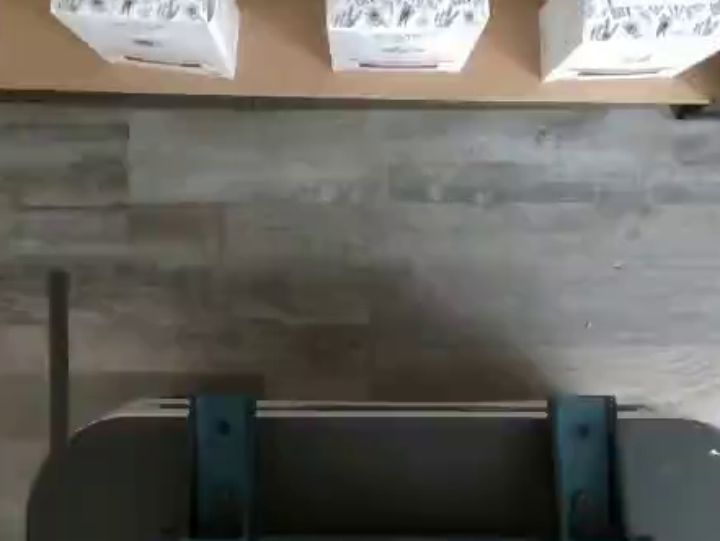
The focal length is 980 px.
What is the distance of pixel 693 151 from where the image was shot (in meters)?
1.001

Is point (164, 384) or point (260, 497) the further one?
point (164, 384)

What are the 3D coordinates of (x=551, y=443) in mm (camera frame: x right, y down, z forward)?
(128, 116, 666)

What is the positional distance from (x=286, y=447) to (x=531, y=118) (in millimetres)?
487

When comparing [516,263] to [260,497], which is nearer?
[260,497]

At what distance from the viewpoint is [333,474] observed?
2.194 feet

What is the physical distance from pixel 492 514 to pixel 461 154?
43.9 centimetres

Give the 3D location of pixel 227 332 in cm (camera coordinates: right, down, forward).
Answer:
(-13.6, 6.4, 100.5)

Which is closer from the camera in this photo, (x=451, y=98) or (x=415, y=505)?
(x=415, y=505)

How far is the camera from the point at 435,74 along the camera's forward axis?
92.3cm

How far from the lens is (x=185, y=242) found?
100.6 centimetres

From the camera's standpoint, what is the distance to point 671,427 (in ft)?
2.180

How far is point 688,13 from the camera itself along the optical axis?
0.743 metres

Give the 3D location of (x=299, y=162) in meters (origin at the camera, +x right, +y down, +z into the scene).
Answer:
(-0.062, -0.111, 1.006)

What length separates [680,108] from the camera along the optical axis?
100.1 centimetres

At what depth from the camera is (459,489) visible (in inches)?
26.32

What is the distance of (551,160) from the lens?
3.288 ft

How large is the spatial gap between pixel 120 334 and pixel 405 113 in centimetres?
37.0

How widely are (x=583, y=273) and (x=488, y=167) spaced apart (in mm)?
143

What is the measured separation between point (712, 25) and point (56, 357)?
687 millimetres

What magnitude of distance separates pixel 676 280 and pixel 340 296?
0.337m
